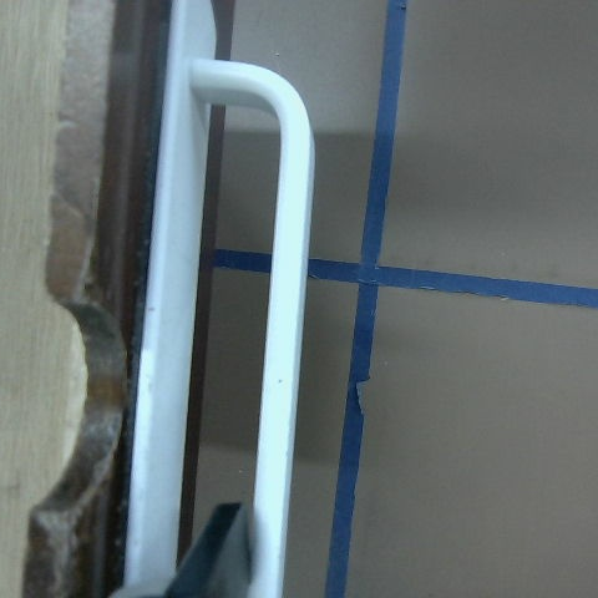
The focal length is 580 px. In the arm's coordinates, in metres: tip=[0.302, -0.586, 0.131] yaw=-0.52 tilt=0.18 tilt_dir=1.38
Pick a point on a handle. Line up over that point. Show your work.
Handle: at (199, 81)
Going straight down, the gripper lands at: (422, 436)
Gap right in the image ≈ -0.054 m
Gap up in the image ≈ 0.113 m
Image right, in the arm's axes = (cos(yaw), sin(yaw)) = (cos(-0.52), sin(-0.52)) = (0.868, -0.497)
Image up, in the arm's axes = (-sin(yaw), cos(yaw)) = (0.497, 0.868)
Move = gap right × image right + gap up × image up = -0.054 × (0.868, -0.497) + 0.113 × (0.497, 0.868) = (0.009, 0.125) m
New position = tip + move = (0.302, -0.586) + (0.009, 0.125) = (0.311, -0.461) m
Length of the move = √(0.009² + 0.125²) = 0.125 m
Already lined up (within 0.02 m)? 0.125 ≥ 0.02, so no
